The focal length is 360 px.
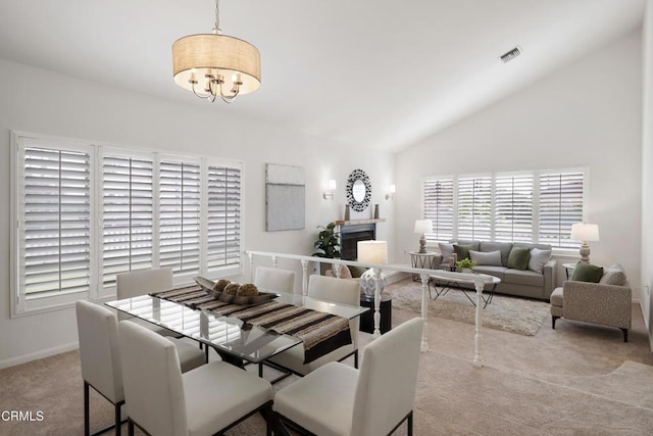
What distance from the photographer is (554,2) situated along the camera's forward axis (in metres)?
4.05

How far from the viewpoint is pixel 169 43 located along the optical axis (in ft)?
10.4

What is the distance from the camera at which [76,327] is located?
3459 mm

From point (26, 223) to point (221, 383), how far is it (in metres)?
2.50

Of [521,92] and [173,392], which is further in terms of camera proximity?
[521,92]

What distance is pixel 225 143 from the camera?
15.1 feet

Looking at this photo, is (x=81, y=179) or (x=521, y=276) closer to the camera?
(x=81, y=179)

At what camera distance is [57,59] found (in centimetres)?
310

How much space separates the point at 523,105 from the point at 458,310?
156 inches

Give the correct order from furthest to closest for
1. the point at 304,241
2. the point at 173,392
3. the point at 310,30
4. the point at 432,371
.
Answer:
the point at 304,241, the point at 310,30, the point at 432,371, the point at 173,392

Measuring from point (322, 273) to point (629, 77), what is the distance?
18.3 ft

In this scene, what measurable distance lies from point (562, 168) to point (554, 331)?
3131 millimetres

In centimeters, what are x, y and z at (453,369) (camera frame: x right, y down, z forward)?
(102, 121, 291)

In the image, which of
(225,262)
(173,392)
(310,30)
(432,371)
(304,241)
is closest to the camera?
(173,392)

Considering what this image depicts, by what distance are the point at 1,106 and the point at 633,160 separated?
7.79 m

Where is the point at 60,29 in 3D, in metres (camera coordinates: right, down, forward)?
(-2.05, -1.46, 2.80)

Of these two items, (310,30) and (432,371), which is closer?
(432,371)

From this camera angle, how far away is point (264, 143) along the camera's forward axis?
5.09 meters

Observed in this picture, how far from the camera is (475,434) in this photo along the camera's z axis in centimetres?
212

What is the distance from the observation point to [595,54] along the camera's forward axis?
582cm

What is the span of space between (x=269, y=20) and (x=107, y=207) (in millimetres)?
2360

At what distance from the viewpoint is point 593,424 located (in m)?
2.23

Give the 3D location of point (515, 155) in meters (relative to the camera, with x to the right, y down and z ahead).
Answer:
(3.43, -1.13, 6.57)
